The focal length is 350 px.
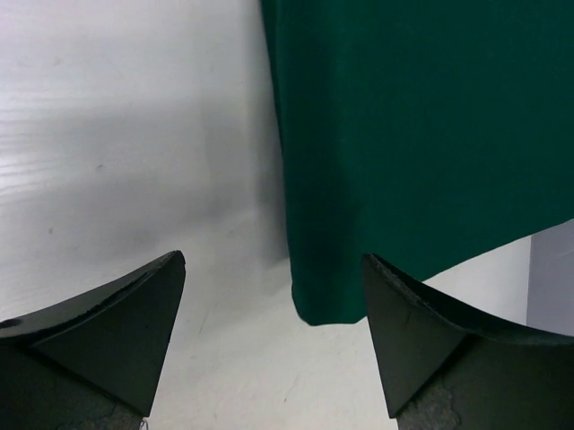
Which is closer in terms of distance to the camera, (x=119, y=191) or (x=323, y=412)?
(x=119, y=191)

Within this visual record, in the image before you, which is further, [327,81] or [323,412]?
[323,412]

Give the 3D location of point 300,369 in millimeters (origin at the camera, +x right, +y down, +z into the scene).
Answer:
(12, 117, 274)

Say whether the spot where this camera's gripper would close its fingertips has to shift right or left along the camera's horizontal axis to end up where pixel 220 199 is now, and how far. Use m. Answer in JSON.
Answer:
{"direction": "left", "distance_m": 0.035}

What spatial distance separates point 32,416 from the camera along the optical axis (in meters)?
0.06

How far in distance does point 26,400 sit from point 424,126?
0.22 meters

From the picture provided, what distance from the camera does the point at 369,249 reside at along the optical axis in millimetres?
197

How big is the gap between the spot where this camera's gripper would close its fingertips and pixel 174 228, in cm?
8.3

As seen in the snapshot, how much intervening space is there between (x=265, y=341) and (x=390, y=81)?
0.19 metres

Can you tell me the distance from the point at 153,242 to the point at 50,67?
0.10 metres

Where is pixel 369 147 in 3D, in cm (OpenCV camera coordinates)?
(4.5, -3.8, 18.8)

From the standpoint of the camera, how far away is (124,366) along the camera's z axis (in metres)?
0.09

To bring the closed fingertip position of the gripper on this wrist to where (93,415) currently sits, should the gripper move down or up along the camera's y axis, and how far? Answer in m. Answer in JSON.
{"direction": "down", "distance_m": 0.028}

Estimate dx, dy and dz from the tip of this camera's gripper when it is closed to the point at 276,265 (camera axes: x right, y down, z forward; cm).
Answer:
(-0.1, 1.6, 9.9)

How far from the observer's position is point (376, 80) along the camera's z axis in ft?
0.61

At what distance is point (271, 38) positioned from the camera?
222 millimetres

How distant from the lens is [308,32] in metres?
0.17

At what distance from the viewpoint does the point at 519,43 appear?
0.836 ft

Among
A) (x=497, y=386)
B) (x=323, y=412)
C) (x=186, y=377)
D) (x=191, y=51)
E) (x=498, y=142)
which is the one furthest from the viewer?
(x=323, y=412)

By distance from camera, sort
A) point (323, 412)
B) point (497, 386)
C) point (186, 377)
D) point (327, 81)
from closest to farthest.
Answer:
point (497, 386), point (327, 81), point (186, 377), point (323, 412)

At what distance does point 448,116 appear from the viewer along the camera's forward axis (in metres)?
0.22

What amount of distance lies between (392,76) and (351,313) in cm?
13.2

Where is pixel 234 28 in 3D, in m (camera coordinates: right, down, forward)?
(-0.030, -0.114, 0.208)

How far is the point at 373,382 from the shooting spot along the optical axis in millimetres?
325

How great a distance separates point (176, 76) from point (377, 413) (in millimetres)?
335

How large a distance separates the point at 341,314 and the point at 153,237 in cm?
11.5

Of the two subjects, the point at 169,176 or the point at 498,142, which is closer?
the point at 169,176
